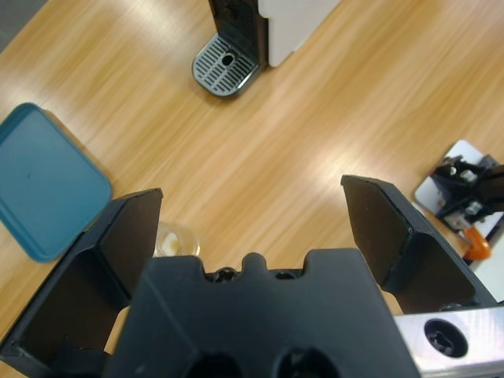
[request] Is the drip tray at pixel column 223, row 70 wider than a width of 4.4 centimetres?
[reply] yep
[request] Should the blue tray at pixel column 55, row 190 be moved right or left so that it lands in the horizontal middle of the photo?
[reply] right
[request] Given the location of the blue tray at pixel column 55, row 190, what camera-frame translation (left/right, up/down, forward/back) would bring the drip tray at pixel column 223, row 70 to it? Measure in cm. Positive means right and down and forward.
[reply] -27.0, +17.2, +2.8
